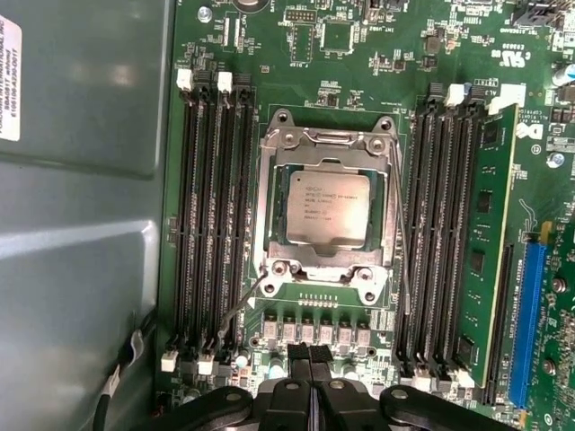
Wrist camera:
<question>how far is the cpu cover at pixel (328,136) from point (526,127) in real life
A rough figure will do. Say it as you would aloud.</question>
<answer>eleven centimetres</answer>
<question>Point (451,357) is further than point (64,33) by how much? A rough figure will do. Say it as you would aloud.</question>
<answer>eight centimetres</answer>
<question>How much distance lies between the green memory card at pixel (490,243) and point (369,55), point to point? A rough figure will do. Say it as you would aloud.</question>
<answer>twelve centimetres</answer>
